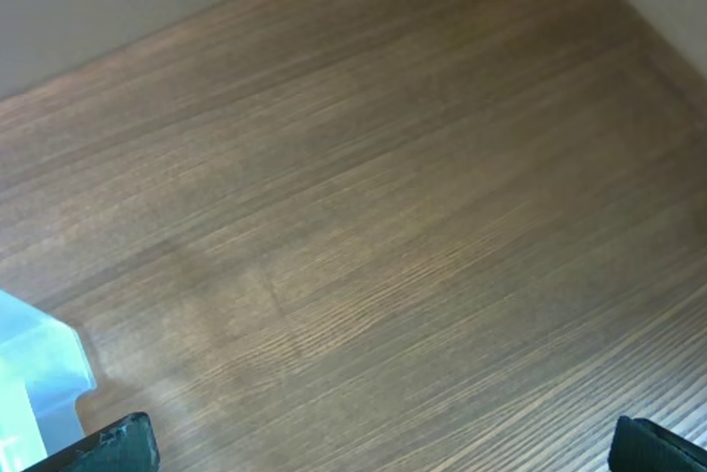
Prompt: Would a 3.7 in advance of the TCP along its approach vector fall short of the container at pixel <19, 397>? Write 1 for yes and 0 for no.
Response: 1

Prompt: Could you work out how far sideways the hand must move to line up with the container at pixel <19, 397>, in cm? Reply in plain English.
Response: The side offset from the fingertips to the container at pixel <19, 397> works out to 20.8 cm left.

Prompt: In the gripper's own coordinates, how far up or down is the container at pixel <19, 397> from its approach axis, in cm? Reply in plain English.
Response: For the arm to point straight at the container at pixel <19, 397>, its up/down shift in the end effector's frame is 10.4 cm down.

